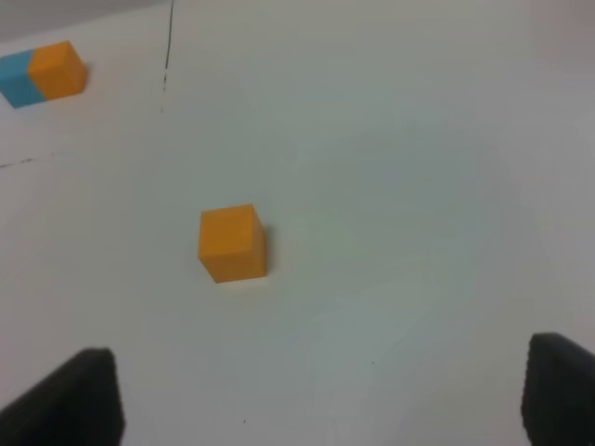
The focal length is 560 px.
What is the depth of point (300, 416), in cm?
31.2
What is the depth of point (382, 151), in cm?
41.8
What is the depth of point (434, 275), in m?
0.35
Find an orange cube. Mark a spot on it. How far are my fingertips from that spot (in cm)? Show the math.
Where the fingertips would meet: pixel (311, 364), depth ≈ 12.0 cm
Orange cube: pixel (233, 242), depth ≈ 34.6 cm
Ahead = object depth - fingertip depth = 34.6 - 12.0 = 22.6 cm
Right of the fingertips ≈ -4.3 cm
Down from the fingertips ≈ -1.9 cm
Straight-line distance = √(ahead² + right² + down²) = √(22.6² + (-4.3)² + (-1.9)²) = 23.1 cm
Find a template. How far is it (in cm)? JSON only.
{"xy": [42, 73], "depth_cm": 49.8}
